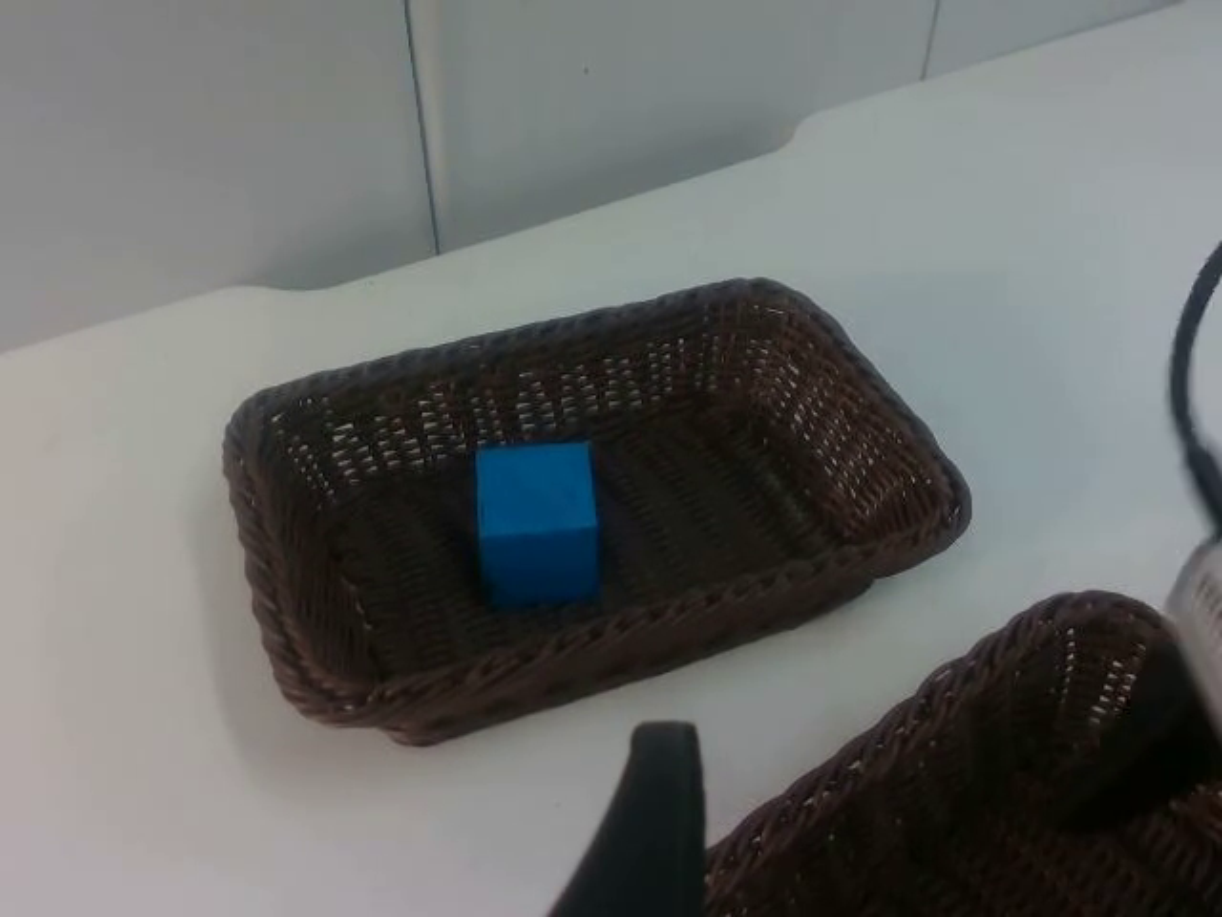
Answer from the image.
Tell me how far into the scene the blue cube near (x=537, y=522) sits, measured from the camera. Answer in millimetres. 481 millimetres
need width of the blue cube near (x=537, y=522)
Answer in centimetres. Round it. 5 centimetres
